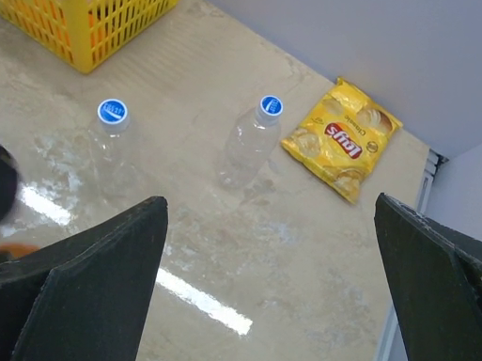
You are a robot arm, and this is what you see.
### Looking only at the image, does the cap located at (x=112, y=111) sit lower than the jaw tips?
no

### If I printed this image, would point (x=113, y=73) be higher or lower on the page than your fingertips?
higher

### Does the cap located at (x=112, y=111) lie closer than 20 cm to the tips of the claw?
no

